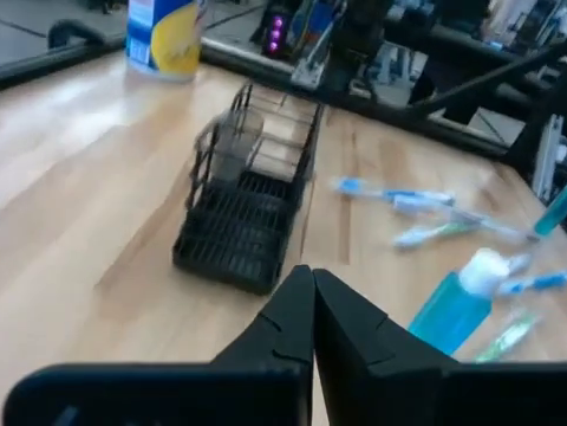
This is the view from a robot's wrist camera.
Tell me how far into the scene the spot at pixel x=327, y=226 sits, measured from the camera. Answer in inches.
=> 12.3 in
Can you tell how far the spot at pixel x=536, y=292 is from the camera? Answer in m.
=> 0.311 m
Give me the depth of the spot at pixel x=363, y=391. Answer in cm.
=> 6.1 cm
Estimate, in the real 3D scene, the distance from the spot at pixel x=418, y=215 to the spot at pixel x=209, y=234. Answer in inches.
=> 7.9 in
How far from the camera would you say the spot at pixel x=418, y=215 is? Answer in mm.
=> 358 mm
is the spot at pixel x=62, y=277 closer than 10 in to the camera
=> yes
